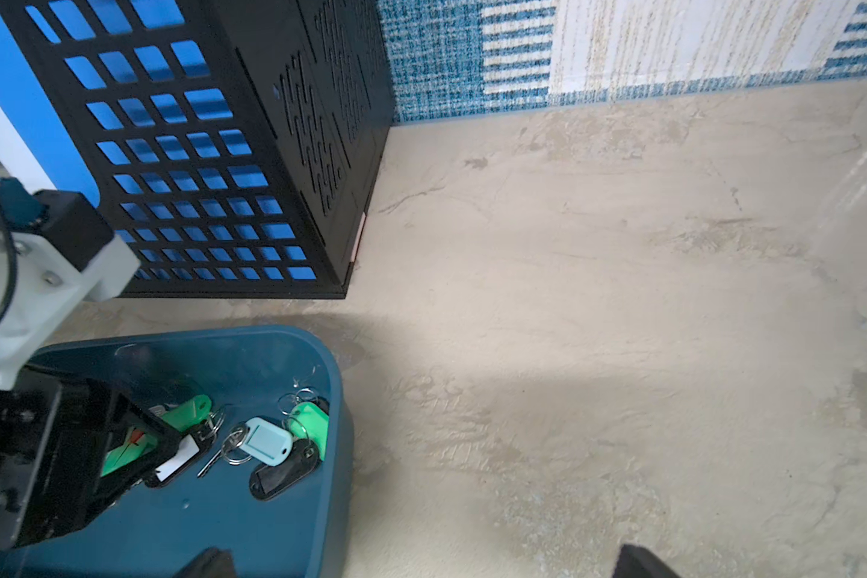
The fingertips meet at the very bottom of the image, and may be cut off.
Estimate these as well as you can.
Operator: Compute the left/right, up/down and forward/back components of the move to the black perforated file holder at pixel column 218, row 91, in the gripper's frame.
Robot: 10.8 cm left, 10.2 cm up and 17.9 cm forward
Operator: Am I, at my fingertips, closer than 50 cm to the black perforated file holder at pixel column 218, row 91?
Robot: yes
